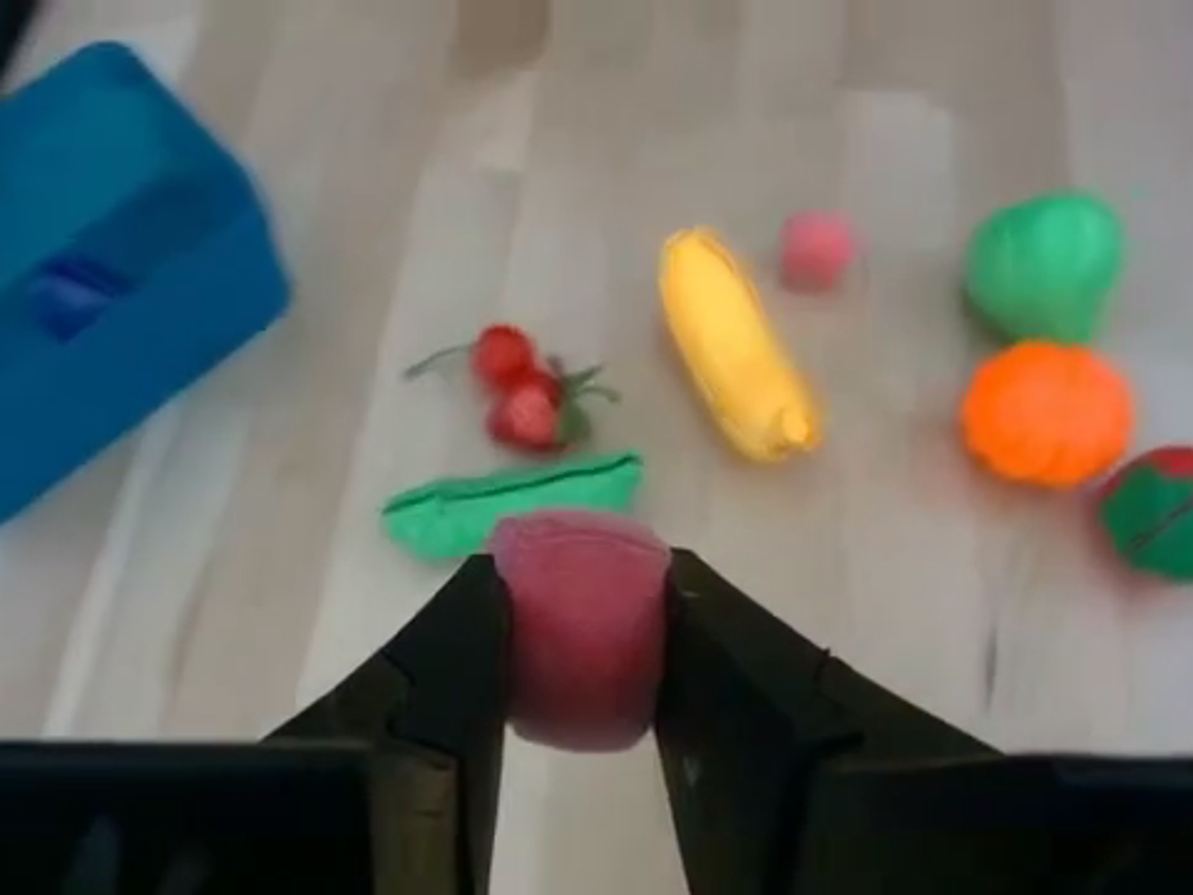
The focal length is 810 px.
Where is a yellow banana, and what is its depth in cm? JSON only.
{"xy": [746, 376], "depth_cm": 28.0}
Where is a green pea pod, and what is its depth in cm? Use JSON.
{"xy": [441, 518], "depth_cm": 27.8}
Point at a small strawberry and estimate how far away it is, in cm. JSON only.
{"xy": [503, 356], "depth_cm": 30.6}
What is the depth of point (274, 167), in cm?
38.1
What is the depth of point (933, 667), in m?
0.27
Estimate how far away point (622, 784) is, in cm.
26.1
